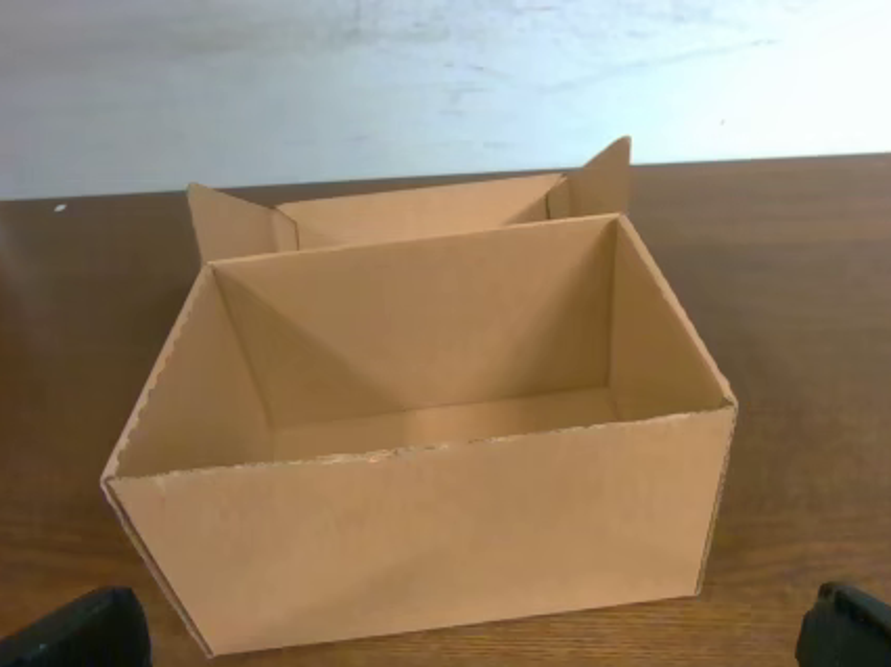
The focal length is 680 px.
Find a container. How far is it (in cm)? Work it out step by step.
Location: (421, 532)
Edge pixels: (124, 430), (711, 359)
Size in pixels = sqrt((711 - 124)**2 + (430 - 359)**2) = 591 px
Actual size ~ 19.4 cm
Depth = focal length * actual size / size in pixels = 680 * 19.4 / 591 = 22.3 cm
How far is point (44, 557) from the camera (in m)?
0.313
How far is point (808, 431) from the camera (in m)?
0.331
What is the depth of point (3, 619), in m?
0.289
